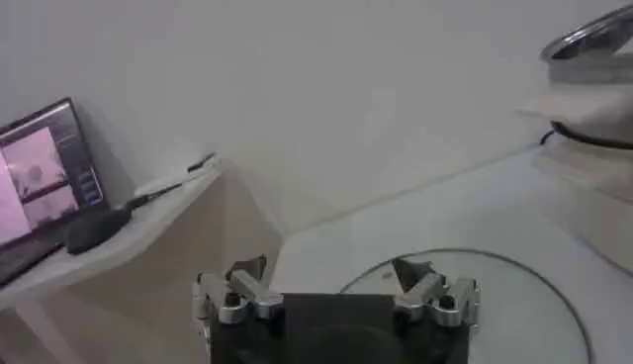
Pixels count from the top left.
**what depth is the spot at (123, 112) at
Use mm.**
673 millimetres

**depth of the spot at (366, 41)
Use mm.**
585 millimetres

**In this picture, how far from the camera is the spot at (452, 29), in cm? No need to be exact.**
56 centimetres

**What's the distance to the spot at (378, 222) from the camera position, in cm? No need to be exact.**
62 centimetres

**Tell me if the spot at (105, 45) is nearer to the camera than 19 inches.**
no

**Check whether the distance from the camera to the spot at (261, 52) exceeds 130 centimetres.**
no

